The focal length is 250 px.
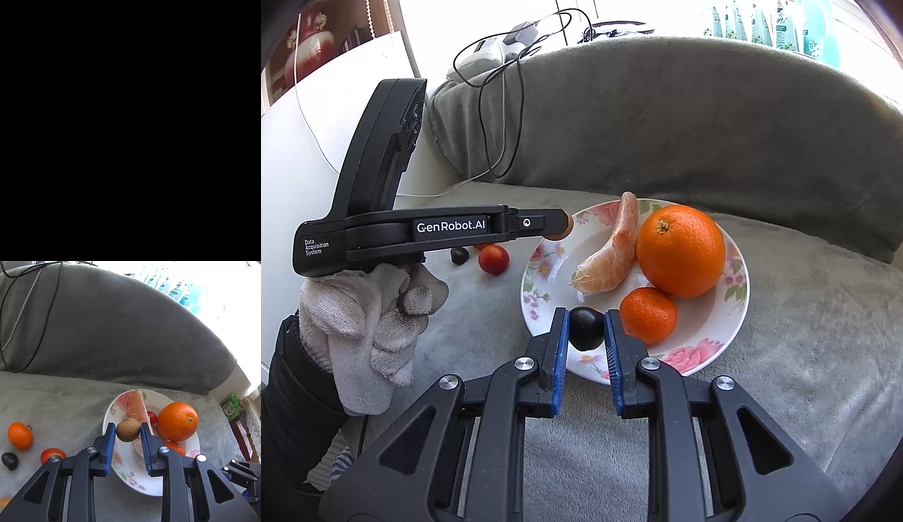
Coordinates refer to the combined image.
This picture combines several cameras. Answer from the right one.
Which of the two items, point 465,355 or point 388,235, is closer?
point 388,235

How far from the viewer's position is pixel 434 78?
0.340 meters

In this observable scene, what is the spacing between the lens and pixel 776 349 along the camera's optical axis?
0.445ft

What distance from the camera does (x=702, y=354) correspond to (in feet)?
0.425

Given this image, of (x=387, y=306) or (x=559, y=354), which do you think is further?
(x=387, y=306)

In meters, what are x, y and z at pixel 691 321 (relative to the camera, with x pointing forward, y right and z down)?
(0.164, 0.079, 0.049)

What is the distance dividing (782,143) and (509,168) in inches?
15.54

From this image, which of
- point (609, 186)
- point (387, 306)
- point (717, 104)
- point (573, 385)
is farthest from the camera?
point (609, 186)

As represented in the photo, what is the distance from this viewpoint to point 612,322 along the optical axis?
0.345 ft

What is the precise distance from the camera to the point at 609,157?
29.7 cm

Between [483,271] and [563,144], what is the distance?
0.637ft

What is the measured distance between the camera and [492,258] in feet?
0.795

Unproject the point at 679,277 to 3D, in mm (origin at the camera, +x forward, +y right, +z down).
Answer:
(148, 61, 15)

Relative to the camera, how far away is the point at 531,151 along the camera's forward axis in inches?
13.58

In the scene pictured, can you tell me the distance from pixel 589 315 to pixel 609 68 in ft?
0.805

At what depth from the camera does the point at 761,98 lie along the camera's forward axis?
0.155 meters

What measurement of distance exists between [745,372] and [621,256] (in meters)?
0.135
